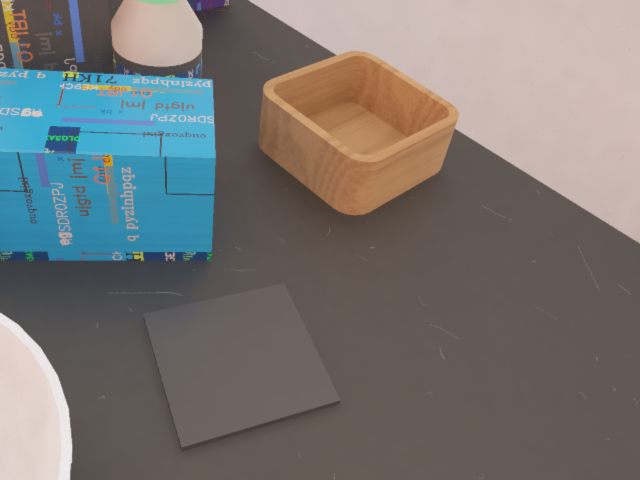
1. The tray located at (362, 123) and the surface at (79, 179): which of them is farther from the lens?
the tray located at (362, 123)
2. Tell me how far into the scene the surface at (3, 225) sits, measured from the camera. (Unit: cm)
31.7 cm
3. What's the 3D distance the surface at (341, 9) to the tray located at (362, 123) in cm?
42.0 cm
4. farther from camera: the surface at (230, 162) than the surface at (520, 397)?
yes
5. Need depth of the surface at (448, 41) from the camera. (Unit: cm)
73.8 cm
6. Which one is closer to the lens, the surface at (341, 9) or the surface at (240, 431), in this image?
the surface at (240, 431)
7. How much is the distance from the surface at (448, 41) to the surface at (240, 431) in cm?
57.5 cm
